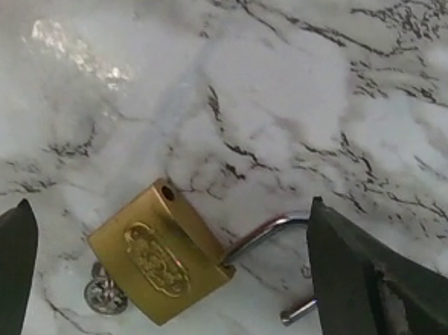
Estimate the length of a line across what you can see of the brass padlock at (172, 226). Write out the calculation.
Physical size ~ 3.6 cm
Opposite edges: (146, 191), (218, 286)
Apparent size = sqrt((218 - 146)**2 + (286 - 191)**2) = 119 px
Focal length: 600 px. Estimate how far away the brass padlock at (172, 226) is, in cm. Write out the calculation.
Depth = focal length * physical size / apparent size = 600 * 3.6 / 119 = 18.2 cm
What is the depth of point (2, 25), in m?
0.19
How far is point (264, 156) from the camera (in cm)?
17.4
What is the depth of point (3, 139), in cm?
20.2
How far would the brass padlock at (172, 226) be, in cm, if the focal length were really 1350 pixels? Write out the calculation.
Depth = focal length * physical size / apparent size = 1350 * 3.6 / 119 = 40.8 cm
